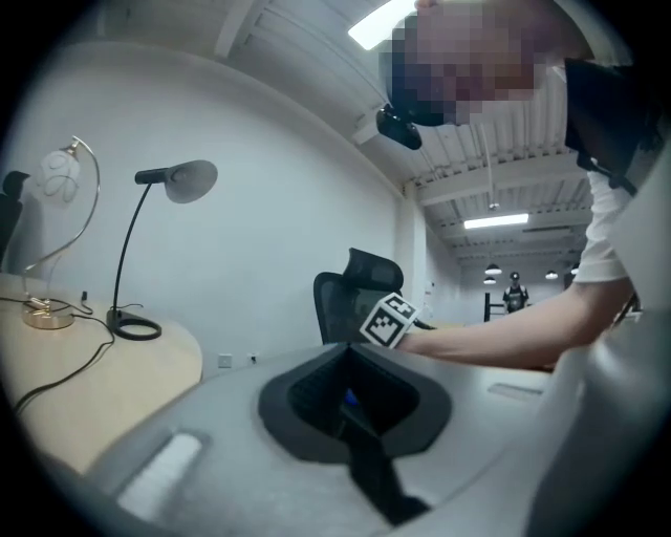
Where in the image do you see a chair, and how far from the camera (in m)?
x=356, y=286, 0.6 m
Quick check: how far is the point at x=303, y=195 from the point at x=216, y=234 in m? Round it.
About 0.7 m.
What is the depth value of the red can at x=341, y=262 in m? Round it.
Not visible.
